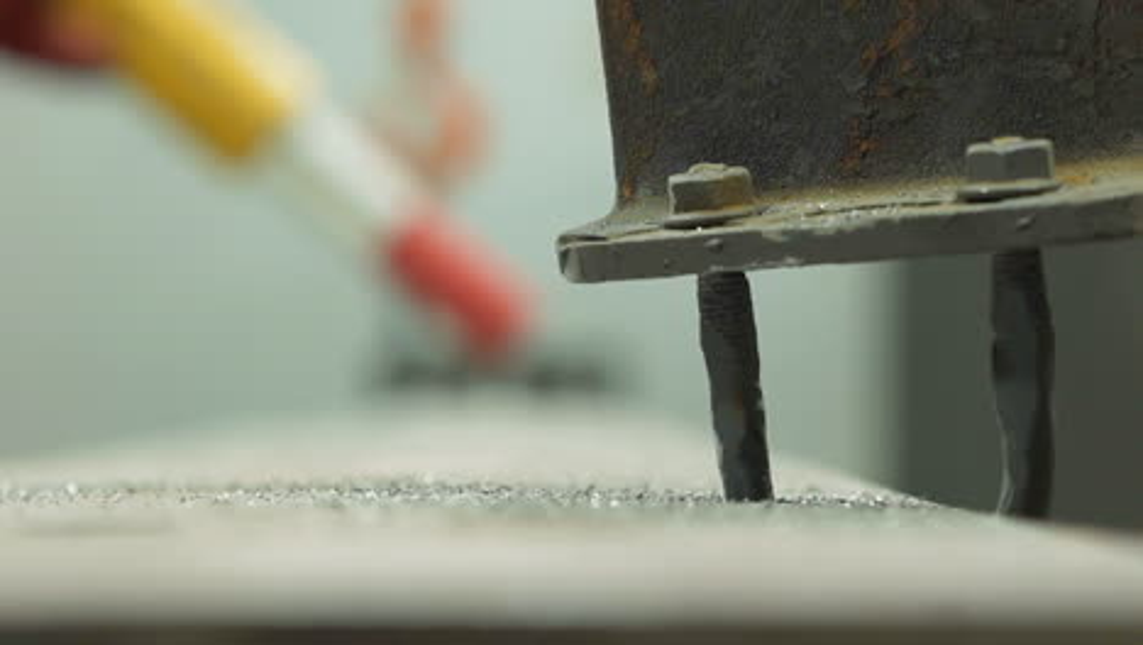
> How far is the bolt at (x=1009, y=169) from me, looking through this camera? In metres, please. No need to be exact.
It's 0.78 metres away.
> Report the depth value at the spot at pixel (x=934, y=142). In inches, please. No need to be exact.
34 inches from the camera.
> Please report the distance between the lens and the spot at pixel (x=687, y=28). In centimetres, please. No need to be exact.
About 89 centimetres.
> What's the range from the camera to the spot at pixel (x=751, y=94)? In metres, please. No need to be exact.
The spot at pixel (x=751, y=94) sits about 0.88 metres away.
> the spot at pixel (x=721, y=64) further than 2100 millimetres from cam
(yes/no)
No
